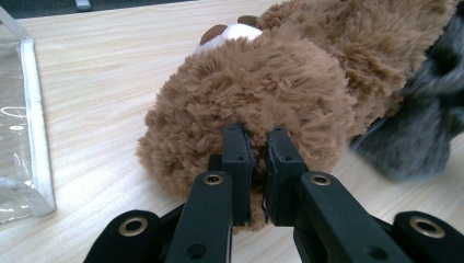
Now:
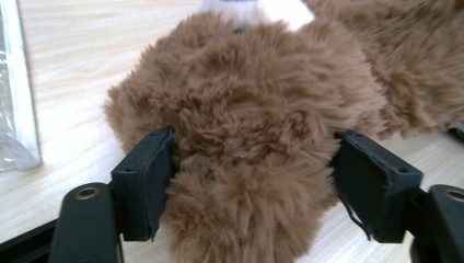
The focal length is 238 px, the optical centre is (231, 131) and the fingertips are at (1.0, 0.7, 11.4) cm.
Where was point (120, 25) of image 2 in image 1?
[127, 75]
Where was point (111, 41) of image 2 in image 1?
[118, 89]
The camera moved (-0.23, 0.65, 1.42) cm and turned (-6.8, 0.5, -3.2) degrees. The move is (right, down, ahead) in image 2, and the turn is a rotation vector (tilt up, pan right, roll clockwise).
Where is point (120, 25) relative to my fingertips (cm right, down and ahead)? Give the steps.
Same point in image 1: (127, 75)
Lens distortion: small
Corrected for the turn = (127, 75) rotated by (6.8, -0.5, 3.2) degrees = (125, 38)
Disparity in y = 38 − 25 = 13 px
Pixels from centre = 38 − 131 = -93 px
Depth = (focal length × move down − pixels from centre × move ahead) / disparity = (238 × 0.65 − (-93) × 1.42) / 13 = (154.7 − (-132.06)) / 13 = 286.76 / 13 = 22.1 cm
Right of the camera = (x − centre x) × depth / focal length = (120 − 231) × 22.1 / 238 = -10.3 cm
Down from the camera = (y − centre y) × depth / focal length = (25 − 131) × 22.1 / 238 = -9.8 cm
From the fingertips = (right, down, depth) − fingertips = (-10.3, -9.8, 22.1) − (1.0, 0.7, 11.4) = (-11.3, -10.5, 10.7) cm
If I closed now, would that point be between the fingertips? no
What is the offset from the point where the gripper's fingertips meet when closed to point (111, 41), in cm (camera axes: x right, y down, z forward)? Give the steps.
Same point in image 1: (118, 89)
Lens distortion: small, but the point shifts too little to triangulate reliably
Depth ≈ 21.5 cm
Right of the camera ≈ -11.0 cm
Down from the camera ≈ -8.2 cm
From the fingertips = (right, down, depth) − fingertips = (-11.0, -8.2, 21.5) − (1.0, 0.7, 11.4) = (-12.0, -8.9, 10.1) cm
If I closed now, would that point be between the fingertips? no
